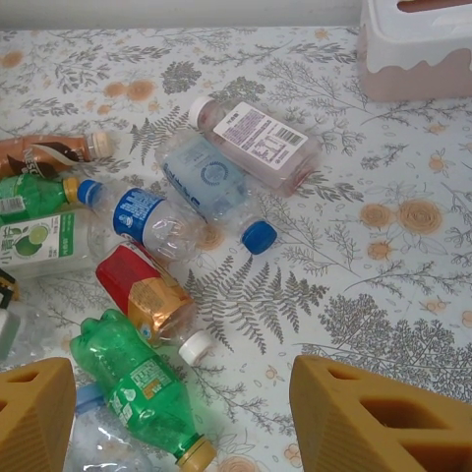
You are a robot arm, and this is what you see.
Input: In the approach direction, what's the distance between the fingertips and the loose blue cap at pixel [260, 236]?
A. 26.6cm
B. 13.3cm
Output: A
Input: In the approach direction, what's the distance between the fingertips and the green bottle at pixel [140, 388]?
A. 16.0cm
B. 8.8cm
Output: A
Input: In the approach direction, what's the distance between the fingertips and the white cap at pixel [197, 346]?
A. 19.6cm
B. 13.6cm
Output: A
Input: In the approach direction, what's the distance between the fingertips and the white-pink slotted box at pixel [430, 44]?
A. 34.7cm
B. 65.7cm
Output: A
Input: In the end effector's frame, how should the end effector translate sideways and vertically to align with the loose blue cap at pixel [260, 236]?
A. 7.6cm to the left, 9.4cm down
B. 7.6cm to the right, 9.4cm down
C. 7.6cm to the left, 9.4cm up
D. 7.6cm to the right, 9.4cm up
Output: B
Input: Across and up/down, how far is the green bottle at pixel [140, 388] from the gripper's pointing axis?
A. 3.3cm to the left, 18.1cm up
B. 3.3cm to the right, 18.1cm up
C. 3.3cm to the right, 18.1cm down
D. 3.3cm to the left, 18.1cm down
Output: D
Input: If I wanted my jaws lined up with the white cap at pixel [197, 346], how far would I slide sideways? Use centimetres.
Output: 1.5cm to the right.
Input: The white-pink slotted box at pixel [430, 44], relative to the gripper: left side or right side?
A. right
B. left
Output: A
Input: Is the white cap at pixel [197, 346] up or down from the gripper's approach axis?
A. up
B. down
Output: B
